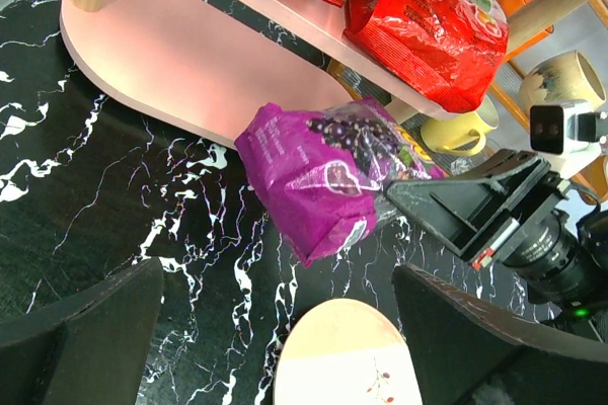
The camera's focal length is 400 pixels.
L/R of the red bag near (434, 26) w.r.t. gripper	right
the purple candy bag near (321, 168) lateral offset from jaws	28 millimetres right
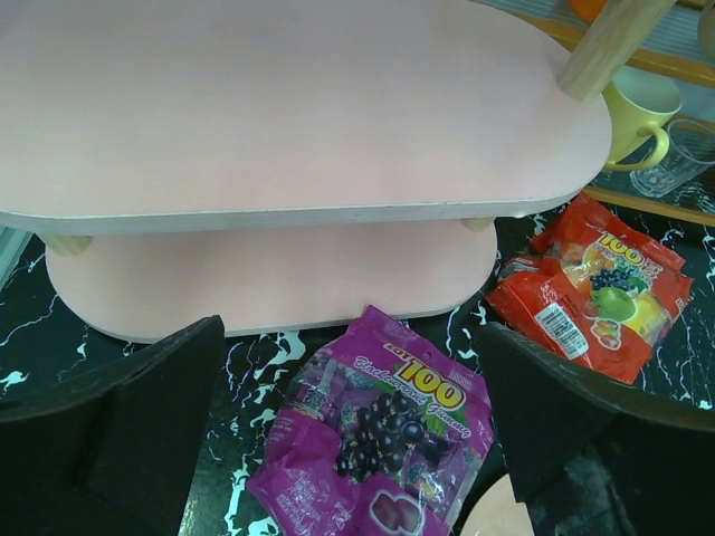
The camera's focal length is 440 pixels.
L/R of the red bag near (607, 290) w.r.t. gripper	right
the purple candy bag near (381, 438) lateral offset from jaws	17 millimetres right
